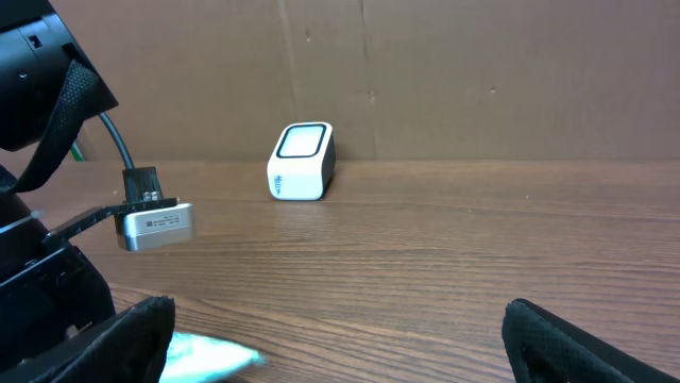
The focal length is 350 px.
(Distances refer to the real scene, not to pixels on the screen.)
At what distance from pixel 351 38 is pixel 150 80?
0.466 meters

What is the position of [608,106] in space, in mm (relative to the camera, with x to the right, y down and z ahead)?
(395, -121, 497)

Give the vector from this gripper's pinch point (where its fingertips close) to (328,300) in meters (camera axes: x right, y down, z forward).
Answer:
(-0.008, 0.076, 0.250)

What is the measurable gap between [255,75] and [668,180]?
2.174 feet

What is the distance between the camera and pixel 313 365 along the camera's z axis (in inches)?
11.09

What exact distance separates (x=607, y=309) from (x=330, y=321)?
9.42 inches

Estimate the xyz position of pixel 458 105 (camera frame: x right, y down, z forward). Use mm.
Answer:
(199, -138, 564)

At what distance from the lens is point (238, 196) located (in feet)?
1.931

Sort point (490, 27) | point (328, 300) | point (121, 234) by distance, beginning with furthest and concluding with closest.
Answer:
point (490, 27)
point (328, 300)
point (121, 234)

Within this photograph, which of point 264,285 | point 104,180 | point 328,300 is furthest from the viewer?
point 104,180

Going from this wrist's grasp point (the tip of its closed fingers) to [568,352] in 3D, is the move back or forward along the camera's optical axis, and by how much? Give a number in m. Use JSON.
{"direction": "back", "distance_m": 0.026}

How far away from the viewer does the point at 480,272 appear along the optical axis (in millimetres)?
350

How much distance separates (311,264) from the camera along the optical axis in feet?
1.308

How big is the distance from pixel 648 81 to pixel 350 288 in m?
0.498

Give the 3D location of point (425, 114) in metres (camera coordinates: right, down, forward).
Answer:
(0.151, -0.129, 0.587)

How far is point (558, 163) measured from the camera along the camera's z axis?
540mm

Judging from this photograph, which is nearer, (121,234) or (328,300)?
(121,234)

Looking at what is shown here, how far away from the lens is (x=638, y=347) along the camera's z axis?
0.259 metres

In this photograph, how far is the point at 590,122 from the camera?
20.26 inches

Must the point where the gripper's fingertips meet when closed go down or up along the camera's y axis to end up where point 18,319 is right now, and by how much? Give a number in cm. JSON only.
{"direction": "down", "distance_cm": 2.7}

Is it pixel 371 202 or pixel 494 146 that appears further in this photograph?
pixel 494 146

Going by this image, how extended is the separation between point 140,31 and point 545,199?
79.4cm

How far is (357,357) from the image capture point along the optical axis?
0.283 metres

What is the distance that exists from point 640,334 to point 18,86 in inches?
17.16

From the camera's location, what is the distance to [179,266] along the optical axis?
0.429 metres

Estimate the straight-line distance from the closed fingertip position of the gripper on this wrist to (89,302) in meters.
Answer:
0.166

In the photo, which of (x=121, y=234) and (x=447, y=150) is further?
(x=447, y=150)
